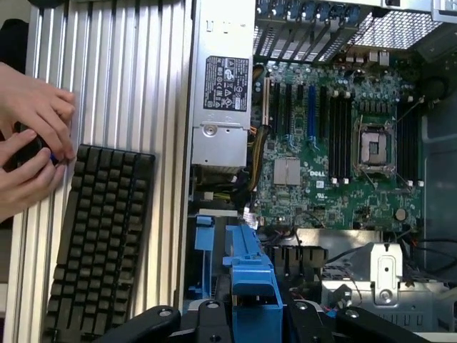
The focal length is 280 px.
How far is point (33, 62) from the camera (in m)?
0.484
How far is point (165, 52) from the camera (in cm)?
49.9
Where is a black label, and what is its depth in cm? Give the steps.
Position in the image: (227, 73)
Endpoints: (224, 110), (228, 57)
Span in pixels = sqrt((228 - 224)^2 + (110 - 57)^2) = 53 px
Actual span ≈ 6.4 cm
Depth = focal length * actual span / span in pixels = 280 * 6.4 / 53 = 33.8 cm
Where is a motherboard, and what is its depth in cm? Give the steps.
Position in the image: (341, 169)
Endpoints: (334, 229), (341, 67)
Span in pixels = sqrt((341 - 334)^2 + (229 - 67)^2) = 162 px
Actual span ≈ 28.4 cm
Depth = focal length * actual span / span in pixels = 280 * 28.4 / 162 = 49.1 cm
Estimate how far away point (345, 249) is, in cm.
48.2
